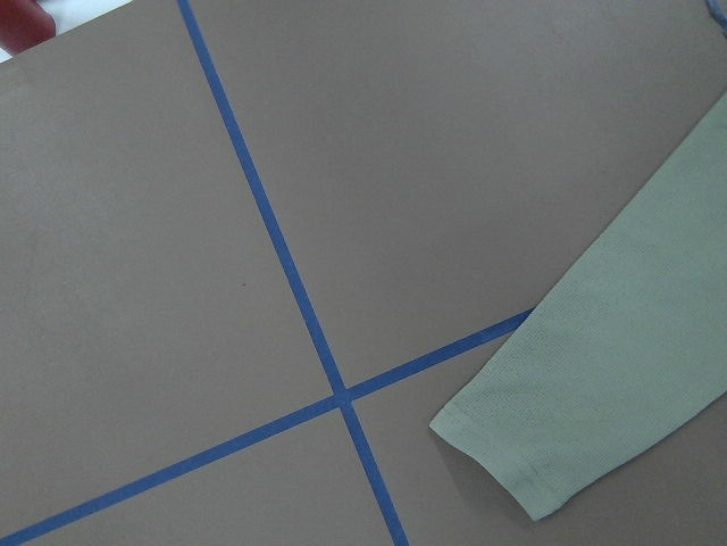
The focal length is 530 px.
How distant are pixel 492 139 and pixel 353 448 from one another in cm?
26.5

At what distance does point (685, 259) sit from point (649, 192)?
0.188 ft

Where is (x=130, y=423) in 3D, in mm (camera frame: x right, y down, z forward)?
(-183, 115, 412)

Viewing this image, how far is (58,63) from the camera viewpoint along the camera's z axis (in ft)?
1.55

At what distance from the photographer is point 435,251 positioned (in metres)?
0.41

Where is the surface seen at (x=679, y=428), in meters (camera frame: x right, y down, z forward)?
(0.227, 0.109, 0.378)

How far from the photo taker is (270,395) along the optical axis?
1.334ft

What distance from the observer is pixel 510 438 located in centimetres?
37.8

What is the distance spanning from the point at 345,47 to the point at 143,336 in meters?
0.29

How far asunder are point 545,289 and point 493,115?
0.15 m

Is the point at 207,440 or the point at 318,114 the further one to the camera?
the point at 318,114

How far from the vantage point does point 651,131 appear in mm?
415

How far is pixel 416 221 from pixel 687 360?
0.22 meters

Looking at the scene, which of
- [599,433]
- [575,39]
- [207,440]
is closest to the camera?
[599,433]

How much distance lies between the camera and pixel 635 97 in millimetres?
420

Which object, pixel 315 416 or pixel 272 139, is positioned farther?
pixel 272 139

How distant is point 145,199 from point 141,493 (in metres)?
0.23

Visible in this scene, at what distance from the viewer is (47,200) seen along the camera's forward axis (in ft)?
1.48

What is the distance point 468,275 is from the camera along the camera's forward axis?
1.341 feet

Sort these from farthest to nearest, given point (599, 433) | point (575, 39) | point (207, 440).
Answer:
point (575, 39), point (207, 440), point (599, 433)

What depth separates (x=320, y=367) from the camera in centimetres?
40.7

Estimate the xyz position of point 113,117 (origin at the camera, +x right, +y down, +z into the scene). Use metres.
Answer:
(-0.218, -0.137, 0.457)

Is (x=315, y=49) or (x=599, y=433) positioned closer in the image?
(x=599, y=433)
